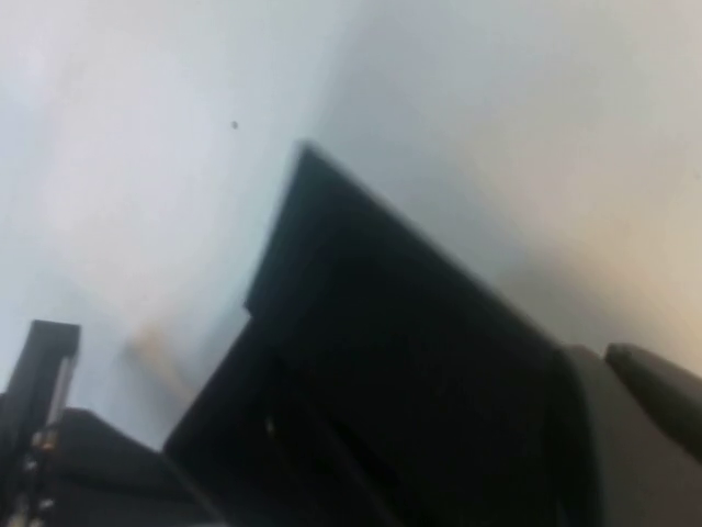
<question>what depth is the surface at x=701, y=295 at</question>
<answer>0.200 m</answer>
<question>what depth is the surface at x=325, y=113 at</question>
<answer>0.264 m</answer>
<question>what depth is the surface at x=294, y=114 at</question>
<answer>0.270 m</answer>
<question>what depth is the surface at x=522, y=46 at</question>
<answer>0.228 m</answer>
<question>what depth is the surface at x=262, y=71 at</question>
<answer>0.278 m</answer>
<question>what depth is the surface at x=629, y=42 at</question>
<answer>0.212 m</answer>
